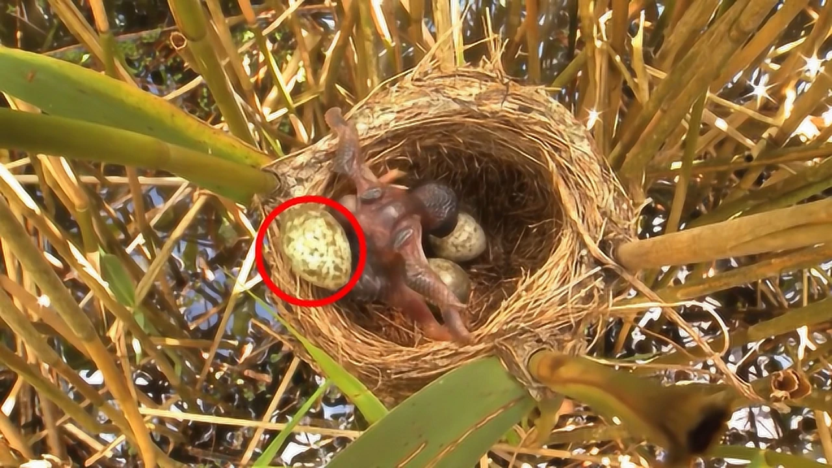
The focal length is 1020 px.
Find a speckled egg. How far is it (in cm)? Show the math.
Position in the image: (315, 246)
Edge pixels: (291, 207), (341, 286)
Size in pixels = √((341 − 291)² + (286 − 207)²) = 93 px
Physical size ≈ 1.9 cm
Distance from the camera = focal length × physical size ÷ size in pixels = 1020 × 1.9 ÷ 93 = 20.8 cm
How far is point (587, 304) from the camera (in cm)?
18.9
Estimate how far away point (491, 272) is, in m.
0.243
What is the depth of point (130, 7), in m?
0.251
